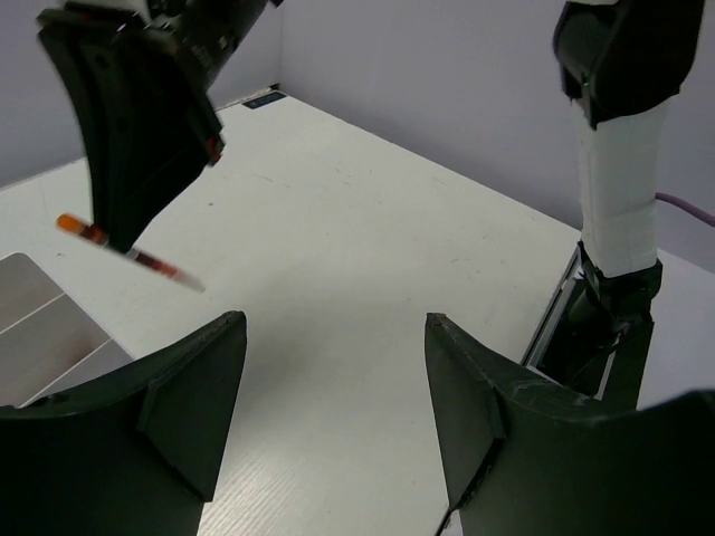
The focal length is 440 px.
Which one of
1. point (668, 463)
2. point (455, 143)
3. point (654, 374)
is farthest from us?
point (455, 143)

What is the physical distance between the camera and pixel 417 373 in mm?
499

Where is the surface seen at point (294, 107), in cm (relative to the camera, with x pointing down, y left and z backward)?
(-34.6, 11.5, -91.9)

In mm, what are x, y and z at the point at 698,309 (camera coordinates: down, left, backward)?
(56, -523, -648)

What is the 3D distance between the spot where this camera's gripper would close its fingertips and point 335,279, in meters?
0.434

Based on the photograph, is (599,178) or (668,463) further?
(599,178)

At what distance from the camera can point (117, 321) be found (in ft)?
1.594

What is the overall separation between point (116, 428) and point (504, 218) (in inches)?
29.53

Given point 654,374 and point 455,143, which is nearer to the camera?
point 654,374

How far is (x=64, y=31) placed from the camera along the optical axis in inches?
8.66

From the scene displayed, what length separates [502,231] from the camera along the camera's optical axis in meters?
0.715

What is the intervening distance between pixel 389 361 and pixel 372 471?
0.128 meters

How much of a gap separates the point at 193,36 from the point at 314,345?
33.7 cm

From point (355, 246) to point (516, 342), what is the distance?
0.252 metres

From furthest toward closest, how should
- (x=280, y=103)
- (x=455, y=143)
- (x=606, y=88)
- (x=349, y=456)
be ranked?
(x=280, y=103), (x=455, y=143), (x=349, y=456), (x=606, y=88)

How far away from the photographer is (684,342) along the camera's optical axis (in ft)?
1.954

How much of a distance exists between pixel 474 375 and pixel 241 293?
479 mm

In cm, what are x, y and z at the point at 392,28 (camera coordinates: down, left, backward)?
(-45.1, -8.1, -80.5)

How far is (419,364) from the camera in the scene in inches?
20.05

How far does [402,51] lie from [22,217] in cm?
67.8

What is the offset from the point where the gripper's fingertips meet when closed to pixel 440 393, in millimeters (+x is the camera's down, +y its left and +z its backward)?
(17, -31, 27)

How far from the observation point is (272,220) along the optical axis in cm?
64.9

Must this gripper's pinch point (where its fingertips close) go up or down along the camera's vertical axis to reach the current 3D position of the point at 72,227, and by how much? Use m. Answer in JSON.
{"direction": "up", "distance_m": 0.042}

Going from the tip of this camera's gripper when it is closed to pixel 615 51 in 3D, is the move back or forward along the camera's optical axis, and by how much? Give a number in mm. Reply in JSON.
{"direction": "forward", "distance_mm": 140}

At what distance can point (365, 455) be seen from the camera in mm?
424

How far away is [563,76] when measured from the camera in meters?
0.362
